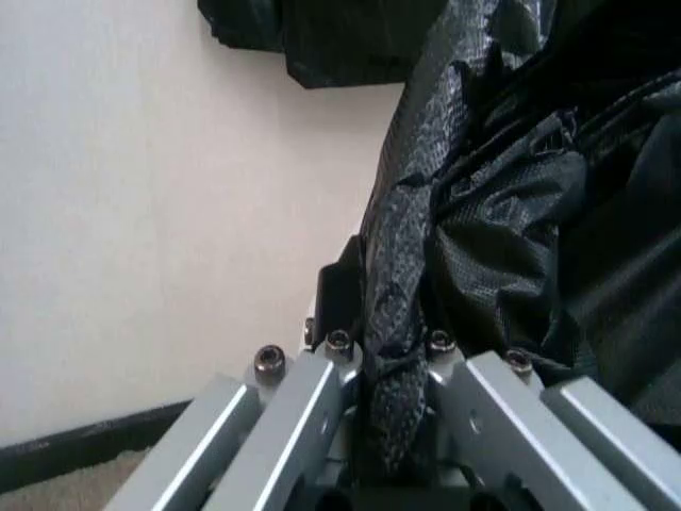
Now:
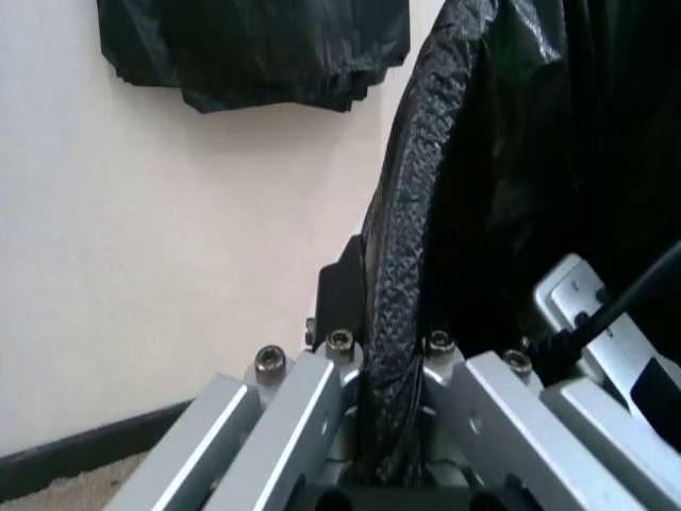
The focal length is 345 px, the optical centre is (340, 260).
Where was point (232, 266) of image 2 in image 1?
[311, 255]
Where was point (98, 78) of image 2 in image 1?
[189, 34]
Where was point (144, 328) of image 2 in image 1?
[216, 313]
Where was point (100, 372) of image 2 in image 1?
[169, 354]
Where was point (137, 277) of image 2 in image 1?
[213, 261]
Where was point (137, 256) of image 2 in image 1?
[215, 239]
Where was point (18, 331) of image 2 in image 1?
[91, 310]
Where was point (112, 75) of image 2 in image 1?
[205, 32]
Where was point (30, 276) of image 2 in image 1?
[105, 254]
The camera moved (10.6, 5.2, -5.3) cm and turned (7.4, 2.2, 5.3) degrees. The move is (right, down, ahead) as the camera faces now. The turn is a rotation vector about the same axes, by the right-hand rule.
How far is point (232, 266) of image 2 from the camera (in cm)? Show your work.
Same point in image 1: (311, 255)
Lens distortion: small
With the camera's turn undone = (311, 255) rotated by (-7.4, -2.2, -5.3) degrees = (299, 303)
Parallax in x = 299 - 232 = 67 px
Pixels from centre = 299 - 340 = -41 px
Depth = (focal length · move right - pixels from centre · move ahead) / parallax = (345 · 10.6 - (-41) · (-5.3)) / 67 = (3657 - 217.3) / 67 = 3439.7 / 67 = 51.3 cm
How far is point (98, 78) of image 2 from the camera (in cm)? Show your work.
Same point in image 1: (189, 34)
Lens distortion: small, but non-square pixels can throw off triangulation
Estimated depth ≈ 37.7 cm
